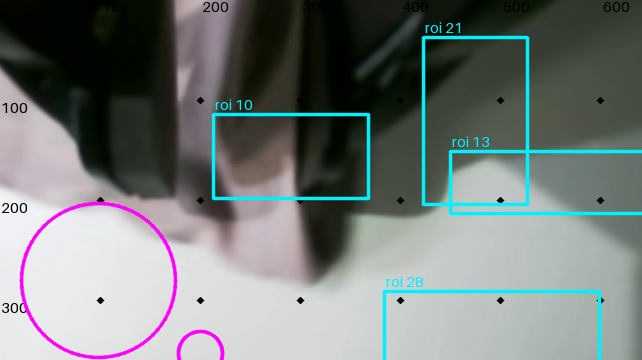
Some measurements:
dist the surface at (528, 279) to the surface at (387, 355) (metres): 0.04
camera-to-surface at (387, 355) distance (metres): 0.15
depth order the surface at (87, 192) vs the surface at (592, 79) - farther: surface at (87, 192)
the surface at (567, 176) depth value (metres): 0.14
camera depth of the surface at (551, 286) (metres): 0.14
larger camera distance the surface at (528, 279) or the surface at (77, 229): surface at (77, 229)
